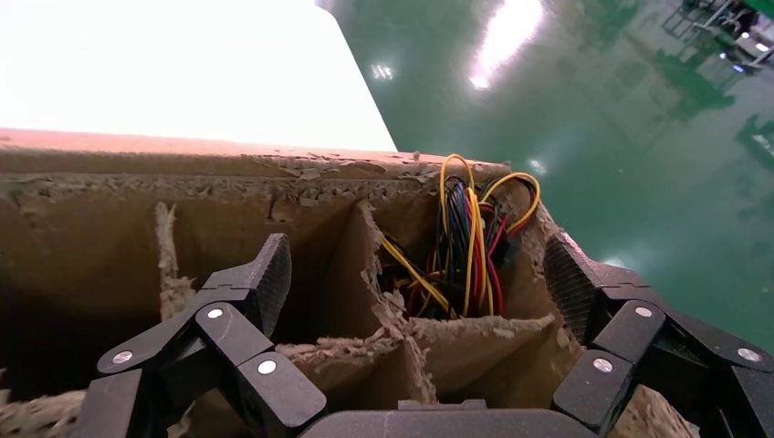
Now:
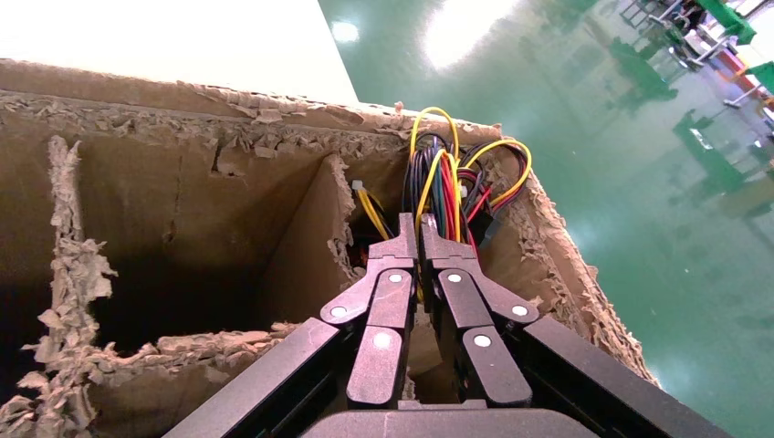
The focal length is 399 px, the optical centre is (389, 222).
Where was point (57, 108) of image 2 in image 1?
[161, 182]
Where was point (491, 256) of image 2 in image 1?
[511, 278]
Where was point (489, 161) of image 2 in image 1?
[501, 195]
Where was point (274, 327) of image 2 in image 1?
[318, 341]
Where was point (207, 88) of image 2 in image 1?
[263, 157]
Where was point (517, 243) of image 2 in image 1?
[530, 266]
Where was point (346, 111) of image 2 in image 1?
[371, 164]
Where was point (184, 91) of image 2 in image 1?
[246, 161]
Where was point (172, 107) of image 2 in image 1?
[238, 174]
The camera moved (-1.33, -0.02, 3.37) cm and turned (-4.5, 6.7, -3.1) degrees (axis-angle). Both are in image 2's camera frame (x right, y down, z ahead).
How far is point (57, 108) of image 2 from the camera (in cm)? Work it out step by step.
In image 1: (161, 182)
Lens distortion: small
Corrected for the turn = (161, 182) rotated by (4.5, -6.7, 3.1) degrees = (94, 131)
Disparity in x = 94 - 57 = 37 px
Pixels from centre = 94 - 389 = -295 px
Depth = (focal length × move right - pixels from centre × move ahead) / disparity = (399 × (-1.33) - (-295) × 3.37) / 37 = (-530.67 - (-994.15)) / 37 = 463.48 / 37 = 12.5 cm
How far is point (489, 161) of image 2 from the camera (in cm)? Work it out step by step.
In image 1: (501, 195)
Lens distortion: small
Corrected for the turn = (501, 195) rotated by (4.5, -6.7, 3.1) degrees = (455, 169)
Disparity in x = 455 - 489 = -34 px
Pixels from centre = 455 - 389 = 66 px
Depth = (focal length × move right - pixels from centre × move ahead) / disparity = (399 × (-1.33) - 66 × 3.37) / (-34) = (-530.67 - 222.42) / (-34) = -753.09 / (-34) = 22.1 cm
